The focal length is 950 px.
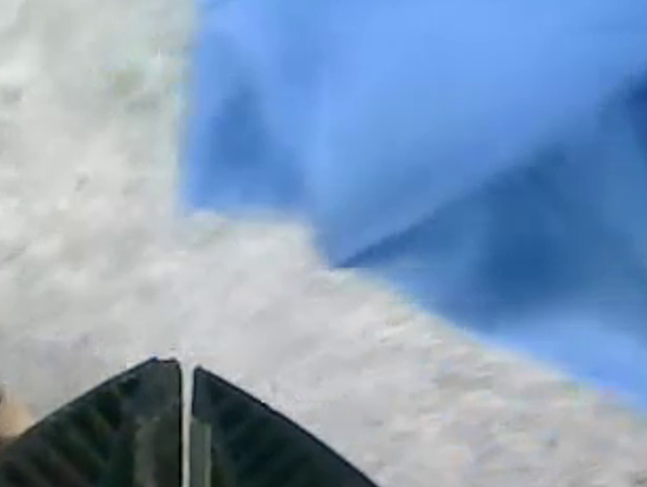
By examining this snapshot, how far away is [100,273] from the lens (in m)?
0.184

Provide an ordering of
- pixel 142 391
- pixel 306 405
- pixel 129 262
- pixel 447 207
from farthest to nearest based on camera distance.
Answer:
pixel 306 405
pixel 129 262
pixel 447 207
pixel 142 391

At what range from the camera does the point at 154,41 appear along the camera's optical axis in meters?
0.143

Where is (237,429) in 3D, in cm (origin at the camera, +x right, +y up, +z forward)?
(-1.1, -2.4, 12.1)

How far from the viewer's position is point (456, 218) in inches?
6.20

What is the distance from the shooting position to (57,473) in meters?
0.106

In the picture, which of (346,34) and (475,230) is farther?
(475,230)

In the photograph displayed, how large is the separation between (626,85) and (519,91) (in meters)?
0.014

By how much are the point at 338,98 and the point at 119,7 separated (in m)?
0.035

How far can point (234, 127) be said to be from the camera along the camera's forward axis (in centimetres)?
15.2

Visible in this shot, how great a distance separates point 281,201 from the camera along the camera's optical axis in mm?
162

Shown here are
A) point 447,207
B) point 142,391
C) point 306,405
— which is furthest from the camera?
point 306,405

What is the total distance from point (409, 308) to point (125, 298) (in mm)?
57

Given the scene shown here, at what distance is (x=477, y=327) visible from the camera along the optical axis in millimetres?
173

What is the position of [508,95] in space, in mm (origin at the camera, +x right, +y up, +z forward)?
(26, 21, 136)

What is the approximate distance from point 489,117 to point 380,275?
0.136ft

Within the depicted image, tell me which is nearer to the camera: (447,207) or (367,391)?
(447,207)

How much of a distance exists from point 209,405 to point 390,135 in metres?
0.049

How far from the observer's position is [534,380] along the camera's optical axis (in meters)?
0.183

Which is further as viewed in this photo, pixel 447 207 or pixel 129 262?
pixel 129 262

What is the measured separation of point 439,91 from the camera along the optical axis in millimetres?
138

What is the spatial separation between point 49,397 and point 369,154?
0.112 meters

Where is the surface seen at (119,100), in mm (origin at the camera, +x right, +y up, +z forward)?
(-33, 23, 152)
